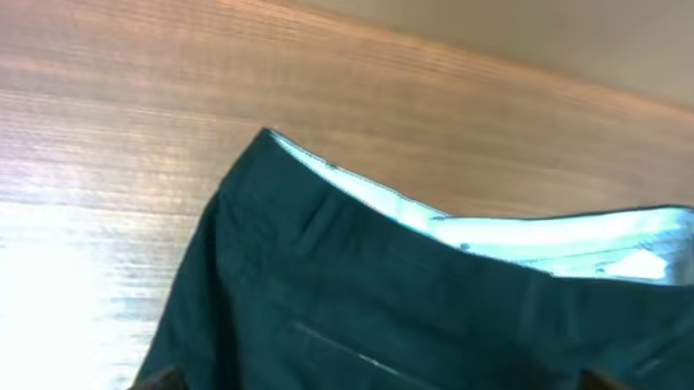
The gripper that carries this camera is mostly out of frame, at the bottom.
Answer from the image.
fingertip approach offset of the black shorts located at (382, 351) = 15 cm
